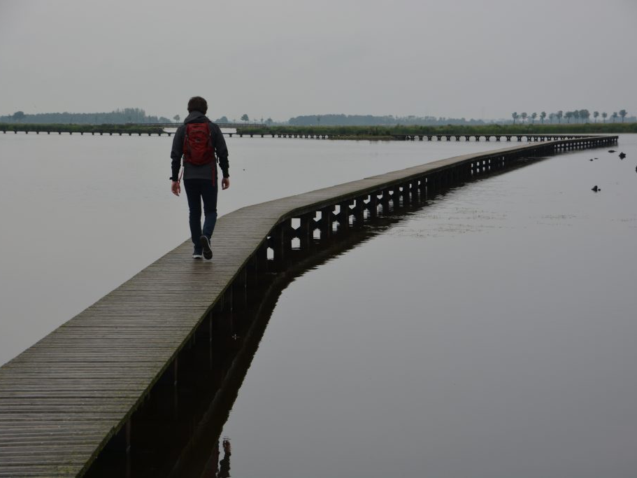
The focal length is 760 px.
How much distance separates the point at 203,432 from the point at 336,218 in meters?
14.9

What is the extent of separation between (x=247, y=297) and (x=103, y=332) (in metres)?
5.07

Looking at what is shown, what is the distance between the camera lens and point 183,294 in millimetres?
8853

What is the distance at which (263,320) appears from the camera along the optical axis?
11005 mm

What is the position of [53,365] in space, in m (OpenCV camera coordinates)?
(-2.18, 1.04, 6.24)

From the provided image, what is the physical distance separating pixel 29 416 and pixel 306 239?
41.5 ft

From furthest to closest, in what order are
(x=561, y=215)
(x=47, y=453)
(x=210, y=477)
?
1. (x=561, y=215)
2. (x=210, y=477)
3. (x=47, y=453)

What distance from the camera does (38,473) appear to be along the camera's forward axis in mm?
4333

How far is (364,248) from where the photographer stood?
689 inches

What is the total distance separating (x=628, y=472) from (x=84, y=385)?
4.47 meters

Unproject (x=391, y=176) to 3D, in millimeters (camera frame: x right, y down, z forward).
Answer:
(2566, -2175, 26495)

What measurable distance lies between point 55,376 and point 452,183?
32056 mm

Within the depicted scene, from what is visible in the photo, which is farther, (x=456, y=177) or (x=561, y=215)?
(x=456, y=177)

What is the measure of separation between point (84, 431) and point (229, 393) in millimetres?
3093

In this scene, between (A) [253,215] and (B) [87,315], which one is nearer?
(B) [87,315]

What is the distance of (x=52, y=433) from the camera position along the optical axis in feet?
15.9

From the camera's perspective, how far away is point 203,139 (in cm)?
962

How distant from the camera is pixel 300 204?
57.4 ft

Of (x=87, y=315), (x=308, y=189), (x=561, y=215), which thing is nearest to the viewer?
(x=87, y=315)

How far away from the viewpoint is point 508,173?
4355 centimetres

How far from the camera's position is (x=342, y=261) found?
1575cm

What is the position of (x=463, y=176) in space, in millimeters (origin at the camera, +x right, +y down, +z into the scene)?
(7609, -3309, 39875)

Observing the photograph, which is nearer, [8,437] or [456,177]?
[8,437]
